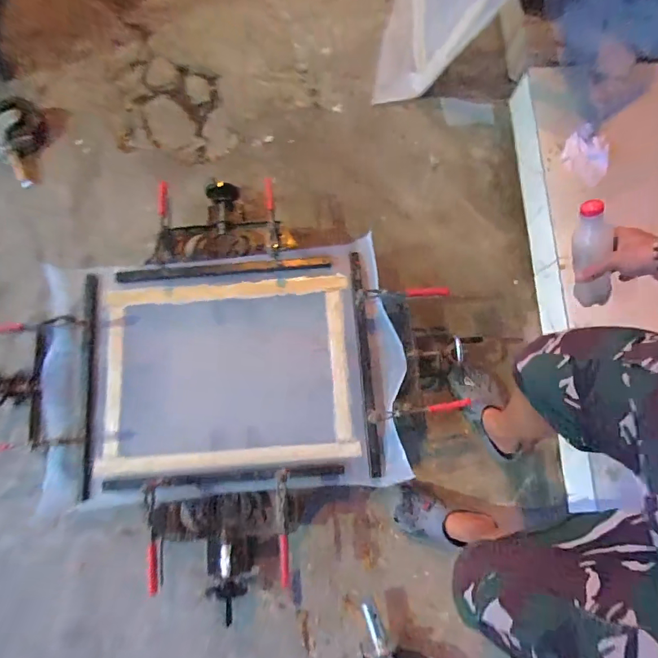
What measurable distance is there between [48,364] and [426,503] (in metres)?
1.035

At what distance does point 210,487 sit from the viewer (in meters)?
1.099

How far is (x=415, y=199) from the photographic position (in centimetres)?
136.4

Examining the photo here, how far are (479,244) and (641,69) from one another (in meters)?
0.709

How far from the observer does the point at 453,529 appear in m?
1.057

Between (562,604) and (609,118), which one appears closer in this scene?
(562,604)

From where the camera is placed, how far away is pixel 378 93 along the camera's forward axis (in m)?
1.408

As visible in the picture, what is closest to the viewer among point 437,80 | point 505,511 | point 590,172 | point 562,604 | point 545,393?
point 562,604

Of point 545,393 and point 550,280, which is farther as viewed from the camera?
point 550,280

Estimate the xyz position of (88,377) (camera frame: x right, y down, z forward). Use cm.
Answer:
(-64.2, 13.1, 115.5)

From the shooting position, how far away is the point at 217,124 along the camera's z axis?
140.4 centimetres

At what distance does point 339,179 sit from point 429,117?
1.264ft

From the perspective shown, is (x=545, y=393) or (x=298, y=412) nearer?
(x=545, y=393)

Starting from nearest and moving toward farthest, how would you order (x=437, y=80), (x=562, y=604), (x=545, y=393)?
1. (x=562, y=604)
2. (x=545, y=393)
3. (x=437, y=80)

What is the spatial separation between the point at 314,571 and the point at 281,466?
0.936 ft

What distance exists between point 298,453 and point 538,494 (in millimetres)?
637

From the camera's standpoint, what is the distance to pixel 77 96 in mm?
1429

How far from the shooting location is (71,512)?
1.089 m

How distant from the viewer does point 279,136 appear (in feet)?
4.718

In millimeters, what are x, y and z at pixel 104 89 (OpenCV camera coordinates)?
(-747, -796, 1436)

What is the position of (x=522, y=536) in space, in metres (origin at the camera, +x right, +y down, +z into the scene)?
(0.303, 0.325, 0.675)

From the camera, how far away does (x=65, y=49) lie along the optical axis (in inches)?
59.57

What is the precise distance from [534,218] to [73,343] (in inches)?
53.39
